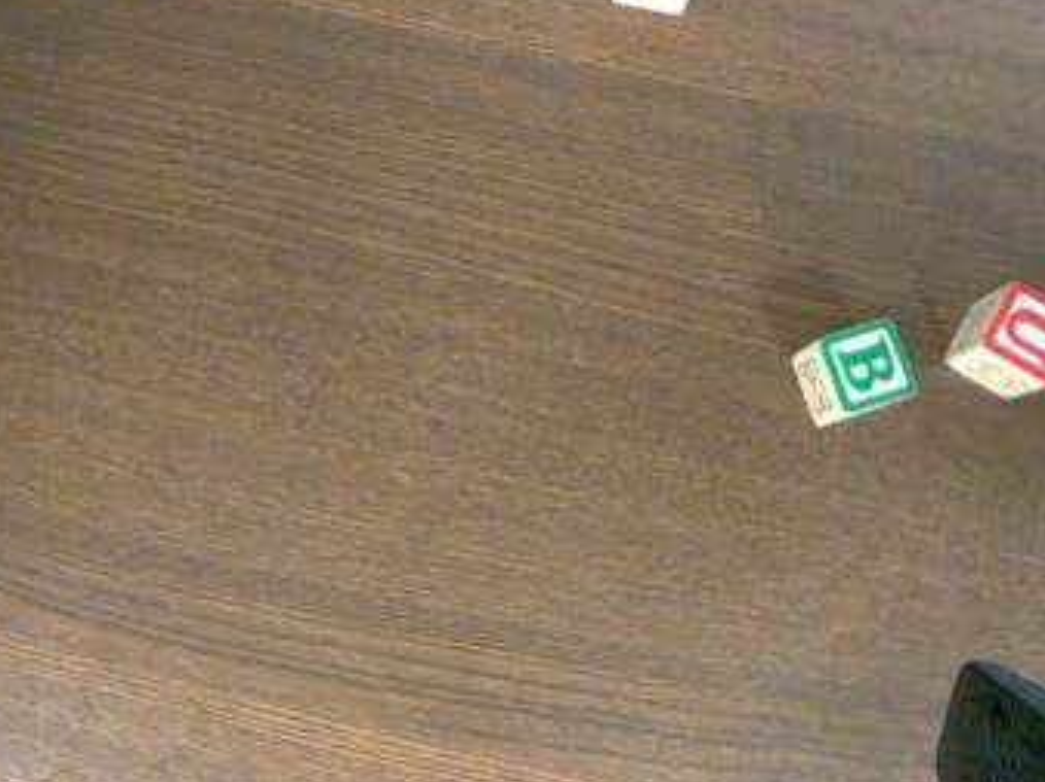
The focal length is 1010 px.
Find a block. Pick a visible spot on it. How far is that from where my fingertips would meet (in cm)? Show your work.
Where the fingertips would meet: pixel (446, 725), depth ≈ 9.5 cm
Block: pixel (1015, 341), depth ≈ 36.8 cm
Forward = object depth - fingertip depth = 36.8 - 9.5 = 27.3 cm
Right of the fingertips ≈ 20.7 cm
Down from the fingertips ≈ -4.4 cm
Distance = sqrt(forward^2 + right^2 + down^2) = sqrt(27.3^2 + 20.7^2 + (-4.4)^2) = 34.5 cm
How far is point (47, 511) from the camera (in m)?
0.390
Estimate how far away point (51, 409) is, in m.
0.399
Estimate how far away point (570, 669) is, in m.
0.375
